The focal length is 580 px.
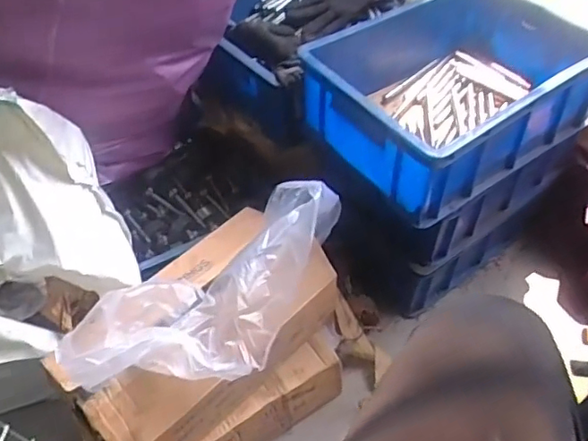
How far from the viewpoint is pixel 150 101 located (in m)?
0.904

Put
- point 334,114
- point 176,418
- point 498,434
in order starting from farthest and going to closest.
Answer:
point 334,114, point 176,418, point 498,434

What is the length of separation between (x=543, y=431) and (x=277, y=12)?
88.6 cm

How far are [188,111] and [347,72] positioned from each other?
42.2 cm

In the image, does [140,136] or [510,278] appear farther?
[510,278]

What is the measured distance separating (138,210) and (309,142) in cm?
36.8

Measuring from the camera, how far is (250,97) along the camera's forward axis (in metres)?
1.020

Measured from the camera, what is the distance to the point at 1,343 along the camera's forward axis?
755 millimetres

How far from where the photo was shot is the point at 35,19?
0.765 metres

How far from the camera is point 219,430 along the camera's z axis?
2.659 ft

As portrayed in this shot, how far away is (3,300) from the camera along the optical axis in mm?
801

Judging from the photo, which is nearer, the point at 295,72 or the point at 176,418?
the point at 176,418

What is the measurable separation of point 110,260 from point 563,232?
31.43 inches

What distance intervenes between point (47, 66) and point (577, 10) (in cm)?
92.8

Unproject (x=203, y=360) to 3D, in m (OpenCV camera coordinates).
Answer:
(-0.101, 0.157, 0.649)

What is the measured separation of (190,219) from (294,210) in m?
0.404

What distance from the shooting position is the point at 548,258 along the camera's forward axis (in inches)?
43.62

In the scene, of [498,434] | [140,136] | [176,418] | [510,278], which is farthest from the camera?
[510,278]

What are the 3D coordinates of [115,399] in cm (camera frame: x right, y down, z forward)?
(-20.6, 20.6, 66.5)

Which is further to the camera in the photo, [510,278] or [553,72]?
[510,278]

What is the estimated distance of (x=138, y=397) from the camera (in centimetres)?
67.7

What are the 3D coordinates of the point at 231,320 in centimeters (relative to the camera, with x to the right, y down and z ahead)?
(-7.4, 11.9, 68.7)

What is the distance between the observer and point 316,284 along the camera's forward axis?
0.815 metres
